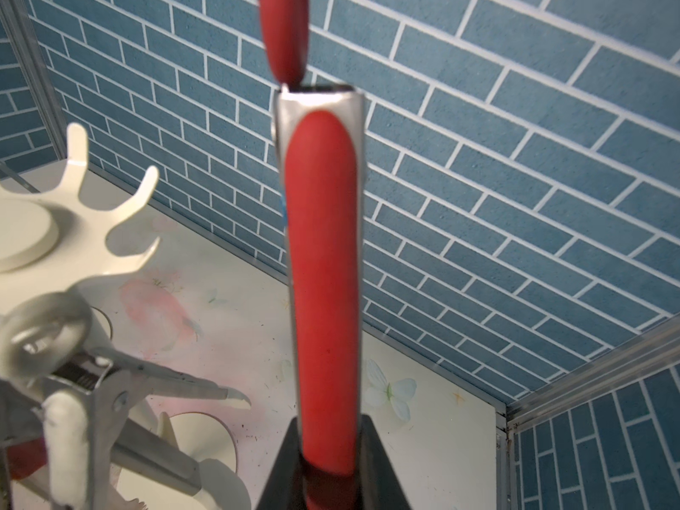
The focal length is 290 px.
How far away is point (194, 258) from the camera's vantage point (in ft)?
1.98

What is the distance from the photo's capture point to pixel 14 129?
1.999ft

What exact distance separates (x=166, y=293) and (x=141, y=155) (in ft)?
1.07

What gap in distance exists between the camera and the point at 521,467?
21.69 inches

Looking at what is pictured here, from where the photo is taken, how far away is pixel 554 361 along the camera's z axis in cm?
48.2

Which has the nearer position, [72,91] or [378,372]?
[378,372]

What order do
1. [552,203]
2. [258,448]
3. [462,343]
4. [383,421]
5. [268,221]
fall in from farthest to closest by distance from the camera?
[268,221] > [462,343] > [383,421] > [258,448] > [552,203]

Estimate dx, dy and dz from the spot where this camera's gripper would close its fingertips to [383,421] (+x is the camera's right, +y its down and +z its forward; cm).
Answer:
(8.1, 22.2, 41.1)

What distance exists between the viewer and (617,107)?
0.31 m

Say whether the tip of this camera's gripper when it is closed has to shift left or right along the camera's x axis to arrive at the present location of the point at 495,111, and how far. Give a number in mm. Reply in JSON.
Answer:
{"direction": "right", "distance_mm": 189}

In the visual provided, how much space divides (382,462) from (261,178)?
1.767ft

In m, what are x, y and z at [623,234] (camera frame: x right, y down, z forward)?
(0.337, -0.023, 0.363)

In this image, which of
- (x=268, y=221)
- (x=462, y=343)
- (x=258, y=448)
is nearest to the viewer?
(x=258, y=448)

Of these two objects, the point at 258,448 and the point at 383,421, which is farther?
the point at 383,421

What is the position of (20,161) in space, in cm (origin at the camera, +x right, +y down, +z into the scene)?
(-75.7, -20.6, 64.1)

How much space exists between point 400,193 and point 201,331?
0.41 meters

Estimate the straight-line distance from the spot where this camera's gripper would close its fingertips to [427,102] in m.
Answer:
0.39

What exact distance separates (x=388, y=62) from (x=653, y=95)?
0.876ft

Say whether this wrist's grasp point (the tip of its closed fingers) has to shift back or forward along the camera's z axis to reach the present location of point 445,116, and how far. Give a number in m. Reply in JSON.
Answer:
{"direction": "forward", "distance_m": 0.288}

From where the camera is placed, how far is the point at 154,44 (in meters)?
0.48

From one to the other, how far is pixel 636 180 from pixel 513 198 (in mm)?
112

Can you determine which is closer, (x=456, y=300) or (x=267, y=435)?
(x=267, y=435)

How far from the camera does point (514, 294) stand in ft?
1.50

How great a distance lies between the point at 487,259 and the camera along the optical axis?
44.9 centimetres

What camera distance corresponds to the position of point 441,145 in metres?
0.40

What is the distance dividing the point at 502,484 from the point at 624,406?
225 millimetres

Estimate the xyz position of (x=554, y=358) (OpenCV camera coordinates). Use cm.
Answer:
(34.6, 15.7, 48.0)
